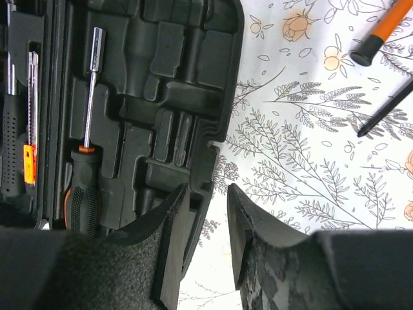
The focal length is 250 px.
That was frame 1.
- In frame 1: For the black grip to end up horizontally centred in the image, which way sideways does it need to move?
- right
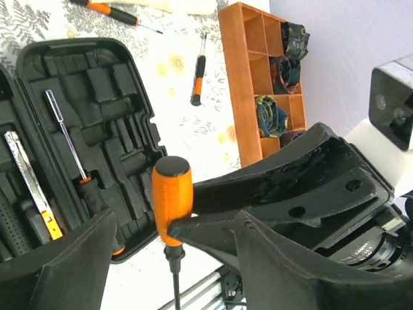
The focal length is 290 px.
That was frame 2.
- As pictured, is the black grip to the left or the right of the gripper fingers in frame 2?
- left
